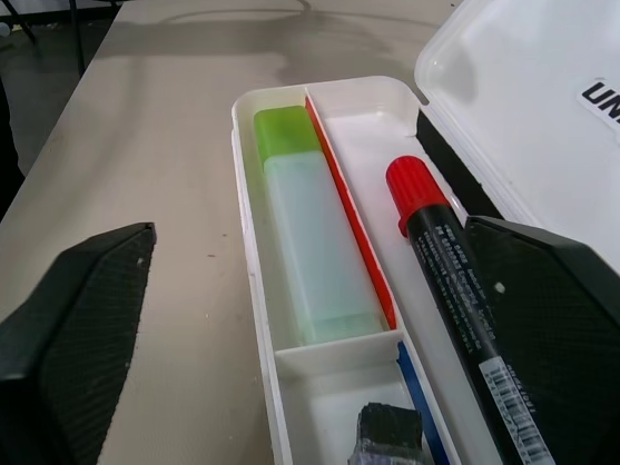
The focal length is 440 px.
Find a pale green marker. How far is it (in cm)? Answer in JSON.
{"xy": [335, 304], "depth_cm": 14.7}
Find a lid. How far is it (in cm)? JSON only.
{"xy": [284, 130], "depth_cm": 20.4}
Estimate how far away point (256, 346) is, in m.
0.149
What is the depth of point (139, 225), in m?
0.095
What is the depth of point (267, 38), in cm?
30.9
